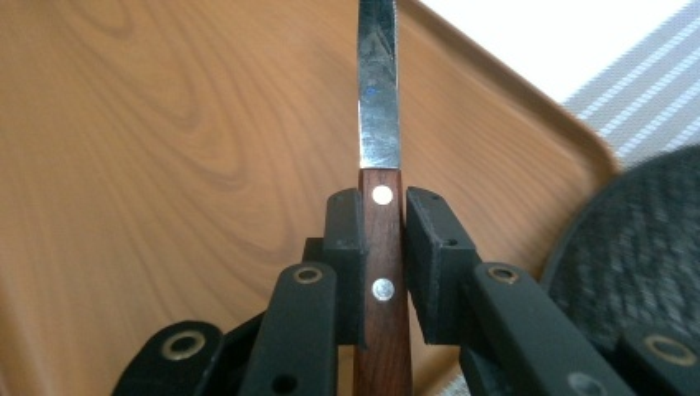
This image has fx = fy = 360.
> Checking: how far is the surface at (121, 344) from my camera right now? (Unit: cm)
Around 16 cm.
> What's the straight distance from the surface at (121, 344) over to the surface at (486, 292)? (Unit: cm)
Around 16 cm.
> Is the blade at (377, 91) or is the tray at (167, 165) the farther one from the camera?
The tray.
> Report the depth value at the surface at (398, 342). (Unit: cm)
Around 8 cm.
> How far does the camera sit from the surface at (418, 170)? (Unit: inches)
Around 7 in.
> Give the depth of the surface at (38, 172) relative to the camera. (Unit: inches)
Around 8 in.
